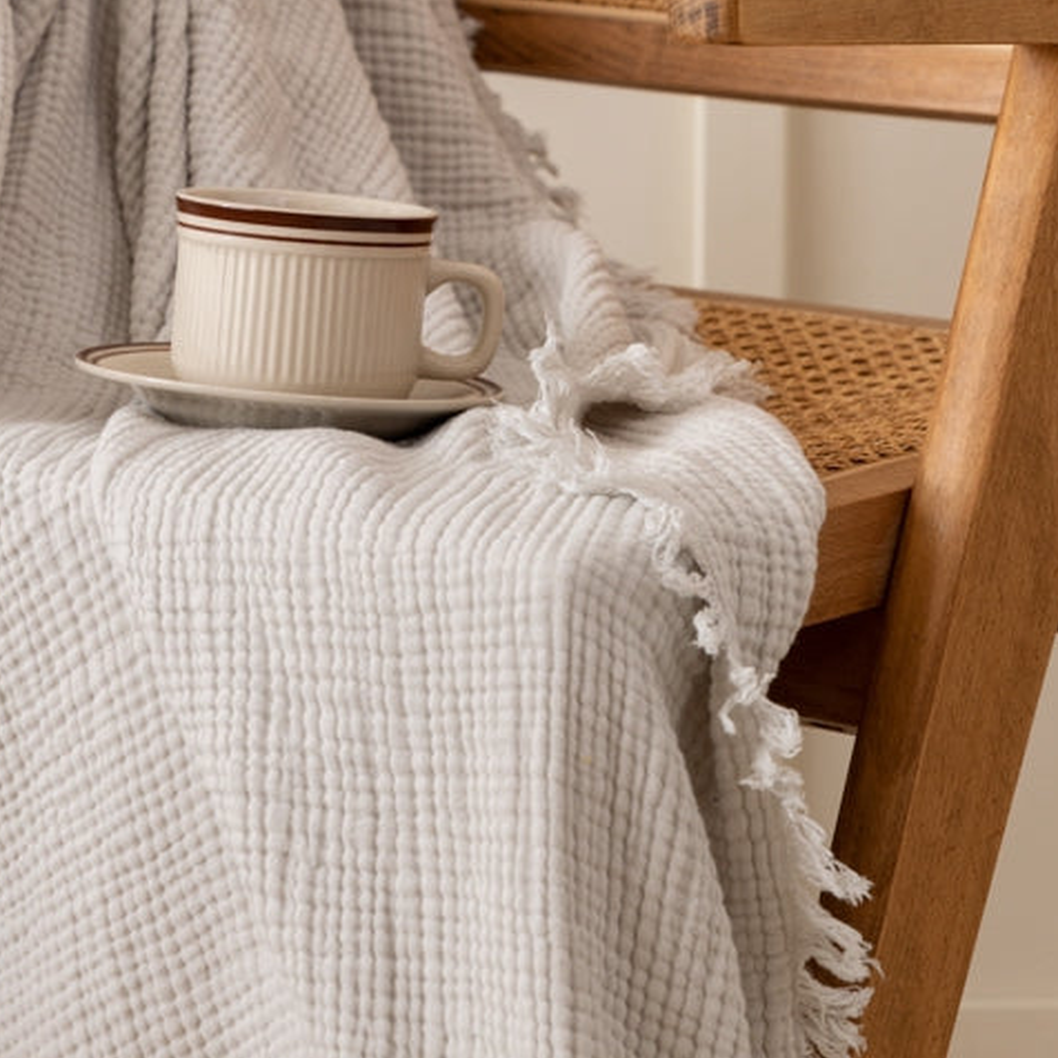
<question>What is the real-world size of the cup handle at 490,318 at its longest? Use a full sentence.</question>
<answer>Lengthwise, the cup handle at 490,318 comes in at around 0.04 meters.</answer>
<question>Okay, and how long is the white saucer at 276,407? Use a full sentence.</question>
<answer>The overall length of the white saucer at 276,407 works out to 0.15 meters.</answer>
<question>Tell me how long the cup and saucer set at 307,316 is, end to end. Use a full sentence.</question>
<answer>The maximum extent of the cup and saucer set at 307,316 is roughly 0.15 meters.</answer>
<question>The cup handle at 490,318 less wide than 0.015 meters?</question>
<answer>Nope.</answer>
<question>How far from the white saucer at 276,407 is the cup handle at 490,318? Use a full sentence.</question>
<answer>The estimated distance from the white saucer at 276,407 to the cup handle at 490,318 is 0.10 meters.</answer>
